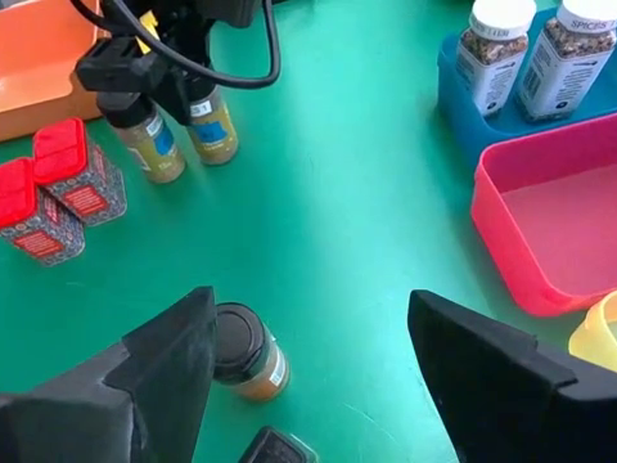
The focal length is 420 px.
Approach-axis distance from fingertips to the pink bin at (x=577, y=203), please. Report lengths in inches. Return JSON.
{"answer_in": 9.6}
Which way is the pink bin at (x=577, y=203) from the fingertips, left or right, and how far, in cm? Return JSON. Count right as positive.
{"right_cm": 24.5}
